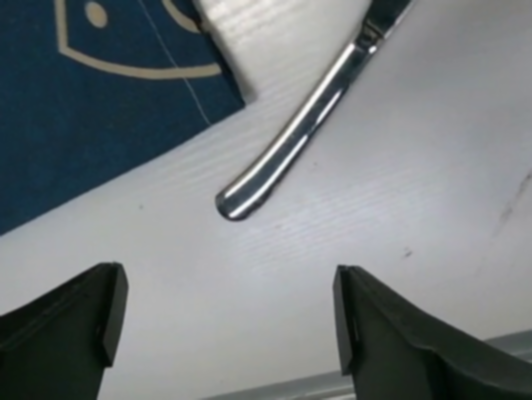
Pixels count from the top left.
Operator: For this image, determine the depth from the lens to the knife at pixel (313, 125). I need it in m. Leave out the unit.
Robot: 0.231
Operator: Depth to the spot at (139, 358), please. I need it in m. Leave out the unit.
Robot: 0.337
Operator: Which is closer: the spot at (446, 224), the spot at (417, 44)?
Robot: spot at (417, 44)
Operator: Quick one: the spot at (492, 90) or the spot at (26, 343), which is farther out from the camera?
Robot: spot at (492, 90)
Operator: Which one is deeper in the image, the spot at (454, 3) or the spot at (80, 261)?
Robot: spot at (80, 261)
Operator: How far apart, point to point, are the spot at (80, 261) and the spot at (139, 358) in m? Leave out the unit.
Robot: 0.079
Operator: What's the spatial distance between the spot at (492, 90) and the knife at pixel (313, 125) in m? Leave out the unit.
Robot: 0.073
